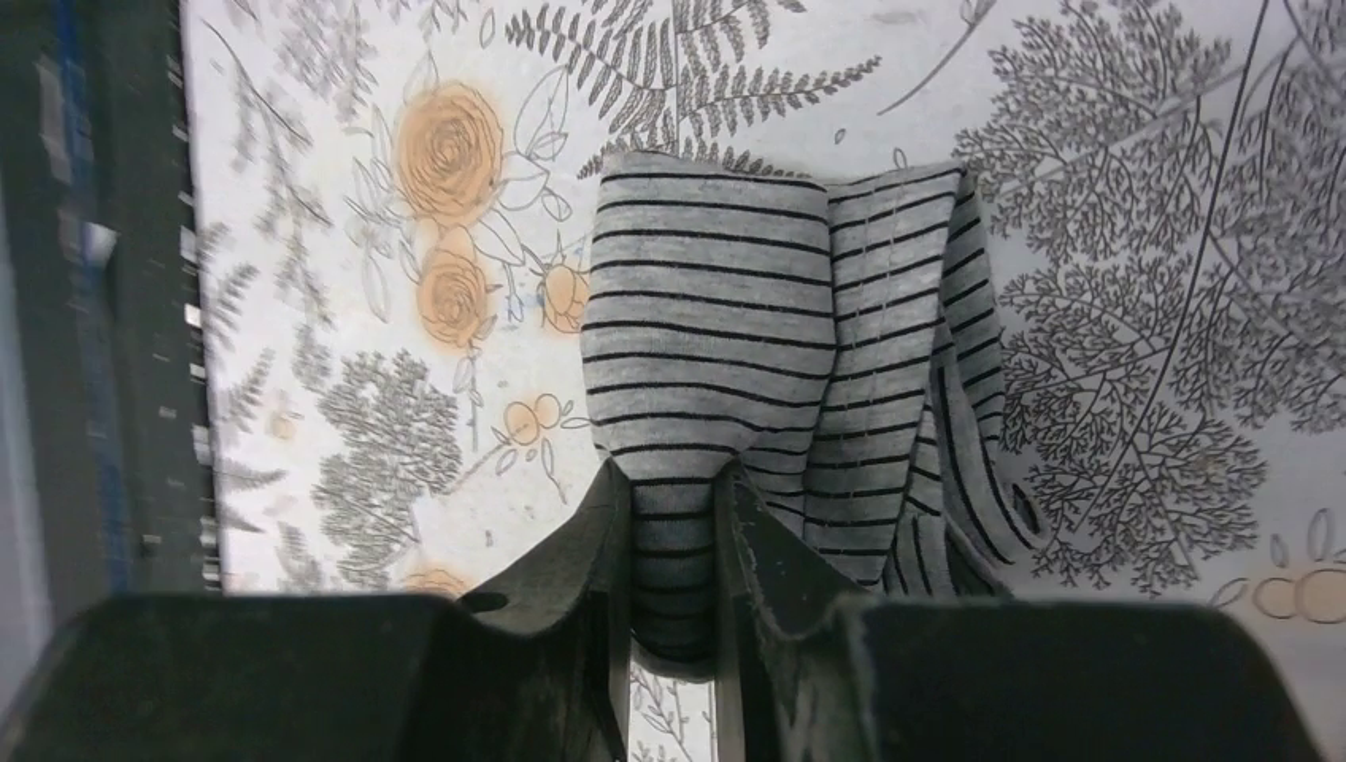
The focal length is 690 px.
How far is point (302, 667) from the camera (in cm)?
3.1
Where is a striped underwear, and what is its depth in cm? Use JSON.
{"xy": [792, 332], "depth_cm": 13.1}
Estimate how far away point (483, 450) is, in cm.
20.5
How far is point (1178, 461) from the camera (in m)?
0.14
